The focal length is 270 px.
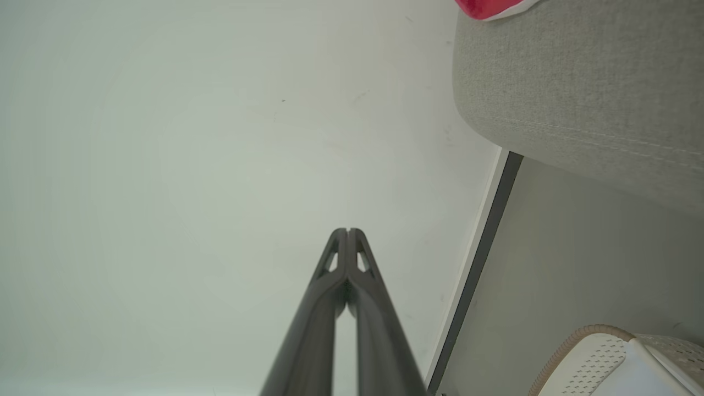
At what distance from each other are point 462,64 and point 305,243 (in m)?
0.544

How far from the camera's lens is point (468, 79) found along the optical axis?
0.308 m

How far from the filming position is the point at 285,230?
0.705 meters

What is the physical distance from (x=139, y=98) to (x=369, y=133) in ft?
1.671

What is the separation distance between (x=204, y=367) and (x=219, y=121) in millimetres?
805

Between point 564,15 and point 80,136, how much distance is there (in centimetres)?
86.7

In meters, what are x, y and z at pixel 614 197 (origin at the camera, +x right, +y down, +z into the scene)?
(0.463, -0.039, 0.447)

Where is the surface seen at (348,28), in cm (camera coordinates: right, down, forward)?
(-0.6, -38.9, 53.2)

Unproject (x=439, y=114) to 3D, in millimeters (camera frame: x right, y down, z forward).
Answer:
(204, -243, 610)

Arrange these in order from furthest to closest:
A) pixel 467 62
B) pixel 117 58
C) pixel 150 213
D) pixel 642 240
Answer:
pixel 150 213, pixel 117 58, pixel 642 240, pixel 467 62

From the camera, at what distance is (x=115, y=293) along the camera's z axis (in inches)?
29.39

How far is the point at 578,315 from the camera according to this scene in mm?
500

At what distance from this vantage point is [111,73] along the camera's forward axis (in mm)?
535

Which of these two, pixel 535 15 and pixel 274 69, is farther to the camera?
pixel 274 69

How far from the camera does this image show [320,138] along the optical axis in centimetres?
61.6

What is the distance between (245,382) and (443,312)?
0.727 meters

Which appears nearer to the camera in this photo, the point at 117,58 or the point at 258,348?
the point at 117,58

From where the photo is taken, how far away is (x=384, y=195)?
68.0 cm

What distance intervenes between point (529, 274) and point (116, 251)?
1068mm

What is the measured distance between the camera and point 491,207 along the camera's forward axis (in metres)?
0.704

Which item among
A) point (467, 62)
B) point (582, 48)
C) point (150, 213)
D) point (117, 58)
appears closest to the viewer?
point (582, 48)

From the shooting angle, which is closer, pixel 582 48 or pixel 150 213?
pixel 582 48

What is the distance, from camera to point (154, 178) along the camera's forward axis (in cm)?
63.0
